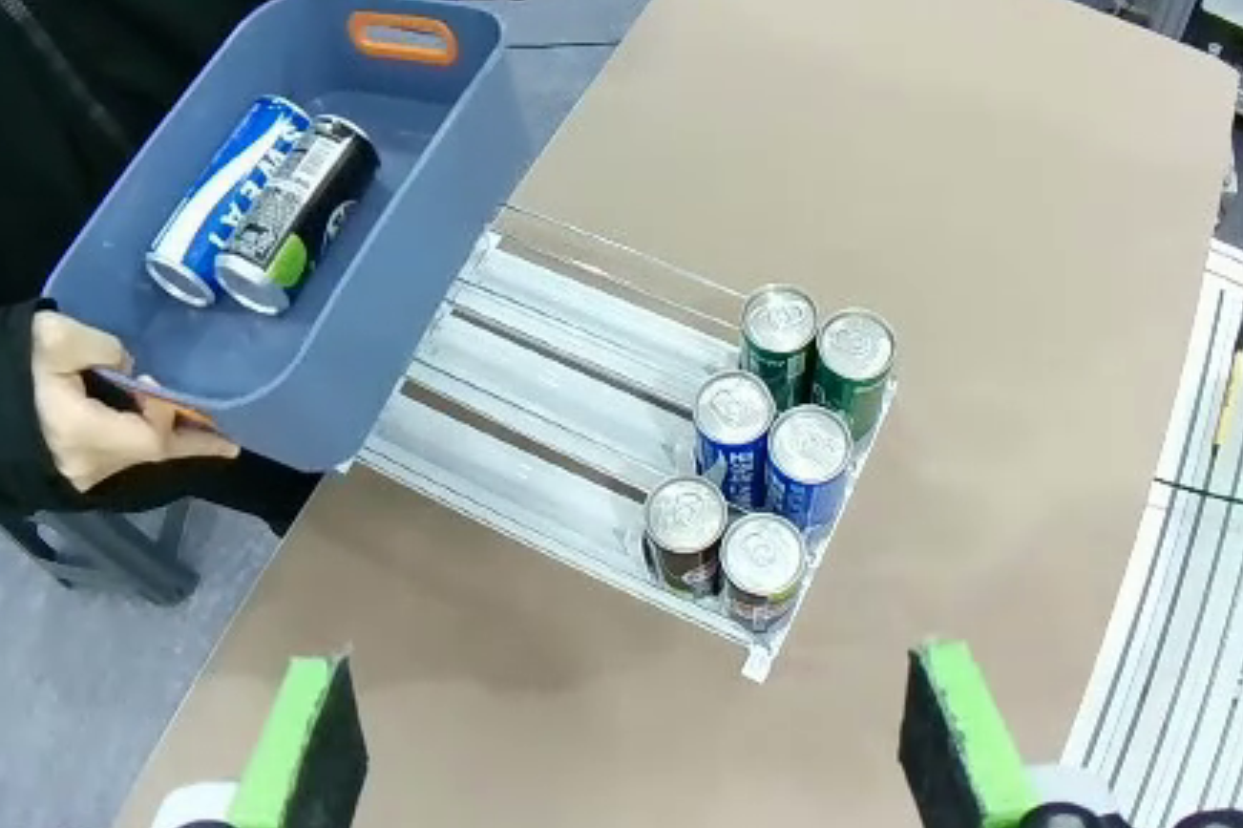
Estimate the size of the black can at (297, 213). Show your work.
Real span ≈ 12.6 cm
Opposite edges: (238, 302), (357, 127)
Span in pixels = √((357 - 238)² + (302 - 127)²) = 212 px
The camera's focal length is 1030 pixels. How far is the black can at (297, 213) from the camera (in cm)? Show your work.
Distance = focal length × real span / span in pixels = 1030 × 12.6 / 212 = 61.2 cm
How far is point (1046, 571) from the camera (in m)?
0.71
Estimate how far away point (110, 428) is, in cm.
49.1
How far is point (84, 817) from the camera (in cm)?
147.5
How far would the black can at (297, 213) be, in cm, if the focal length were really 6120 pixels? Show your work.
Distance = focal length × real span / span in pixels = 6120 × 12.6 / 212 = 363.7 cm
